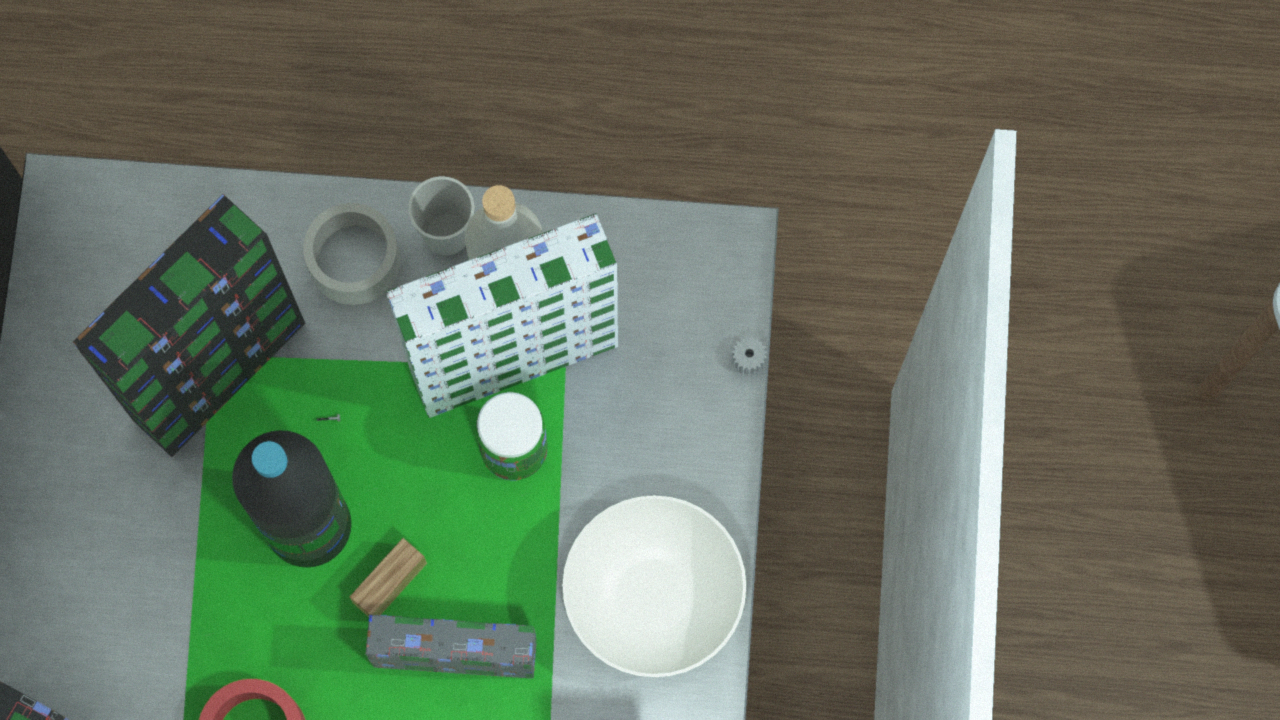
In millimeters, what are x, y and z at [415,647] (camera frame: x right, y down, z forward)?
(-218, 279, 2590)

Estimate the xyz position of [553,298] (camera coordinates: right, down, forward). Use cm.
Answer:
(-8.1, -5.8, 250.1)

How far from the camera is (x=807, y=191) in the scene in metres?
3.625

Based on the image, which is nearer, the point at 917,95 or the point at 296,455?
the point at 296,455

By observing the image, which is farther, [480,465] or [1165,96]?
[1165,96]

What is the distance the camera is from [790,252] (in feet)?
11.821

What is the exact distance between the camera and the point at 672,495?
2723mm

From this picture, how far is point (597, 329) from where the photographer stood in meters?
2.665

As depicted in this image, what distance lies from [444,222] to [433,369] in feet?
0.874

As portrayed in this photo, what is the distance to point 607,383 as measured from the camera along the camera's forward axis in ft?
9.029

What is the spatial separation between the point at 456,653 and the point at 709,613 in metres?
0.265

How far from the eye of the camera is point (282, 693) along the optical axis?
2.620 metres

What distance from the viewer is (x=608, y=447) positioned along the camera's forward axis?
2735mm

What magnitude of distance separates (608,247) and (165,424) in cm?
49.5

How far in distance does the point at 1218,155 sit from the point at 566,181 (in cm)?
88.9

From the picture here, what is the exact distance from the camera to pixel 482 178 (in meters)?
3.628

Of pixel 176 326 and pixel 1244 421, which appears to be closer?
pixel 176 326
